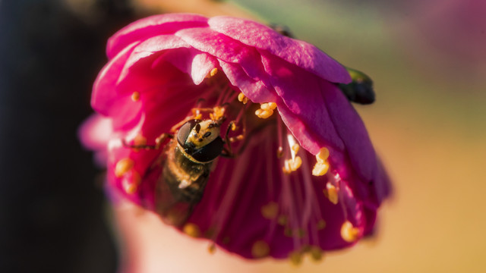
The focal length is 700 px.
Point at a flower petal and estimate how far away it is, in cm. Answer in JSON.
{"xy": [282, 46], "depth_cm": 5.3}
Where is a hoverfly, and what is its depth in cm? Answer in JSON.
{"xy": [186, 166], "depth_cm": 6.2}
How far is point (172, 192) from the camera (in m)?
0.06
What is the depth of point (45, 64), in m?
0.08
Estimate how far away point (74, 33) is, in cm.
7.9
